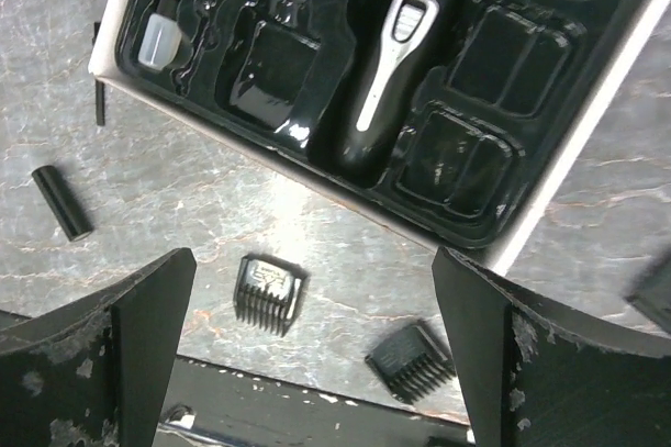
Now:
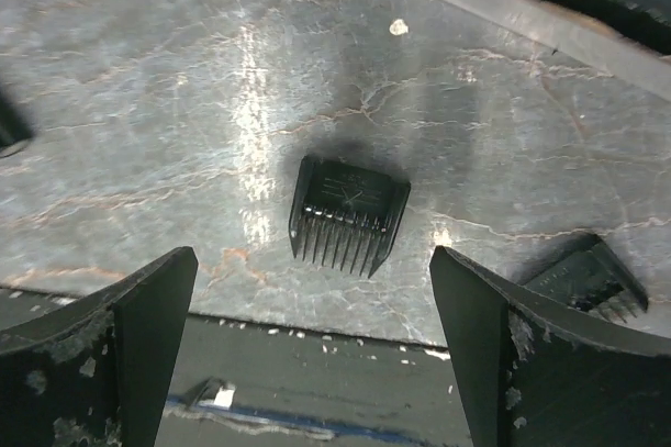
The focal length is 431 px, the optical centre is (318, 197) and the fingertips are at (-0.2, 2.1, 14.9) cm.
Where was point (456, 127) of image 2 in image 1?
[332, 245]
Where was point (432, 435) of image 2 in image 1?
out of view
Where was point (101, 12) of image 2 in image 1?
[141, 164]
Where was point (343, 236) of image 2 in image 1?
[266, 307]
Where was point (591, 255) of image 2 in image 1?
[415, 335]
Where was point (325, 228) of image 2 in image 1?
[255, 301]
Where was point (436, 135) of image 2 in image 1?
[321, 249]
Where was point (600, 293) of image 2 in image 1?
[422, 363]
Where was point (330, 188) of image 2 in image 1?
[258, 276]
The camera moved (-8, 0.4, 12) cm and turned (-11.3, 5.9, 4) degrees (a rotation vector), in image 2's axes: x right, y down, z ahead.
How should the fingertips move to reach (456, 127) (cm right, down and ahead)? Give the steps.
Same point in image 1: (332, 245)
Lens distortion: small
Corrected for the turn = (332, 245) rotated by (11.3, -5.9, -4) degrees = (288, 160)
Parallax in x = 288 - 456 = -168 px
Pixels from centre = 288 - 318 = -30 px
Depth = (focal length * move right - pixels from centre * move ahead) / parallax = (431 * (-8) - (-30) * 12) / (-168) = (-3448 - (-360)) / (-168) = -3088 / (-168) = 18.4 cm
Right of the camera = (x - centre x) * depth / focal length = (456 - 318) * 18.4 / 431 = 5.9 cm
Down from the camera = (y - centre y) * depth / focal length = (127 - 197) * 18.4 / 431 = -3.0 cm
Offset = (right, down, depth) - fingertips = (5.9, -3.0, 18.4) - (-0.2, 2.1, 14.9) = (6.1, -5.1, 3.5) cm
Between the fingers? no
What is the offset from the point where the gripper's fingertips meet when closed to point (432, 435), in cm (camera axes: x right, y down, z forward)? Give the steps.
Same point in image 1: out of view, so can't triangulate
Depth by eye ~ 23.4 cm
Right of the camera ~ 6.2 cm
Down from the camera ~ 13.1 cm
Offset = (right, down, depth) - fingertips = (6.2, 13.1, 23.4) - (-0.2, 2.1, 14.9) = (6.4, 11.0, 8.5) cm
Between the fingers? no
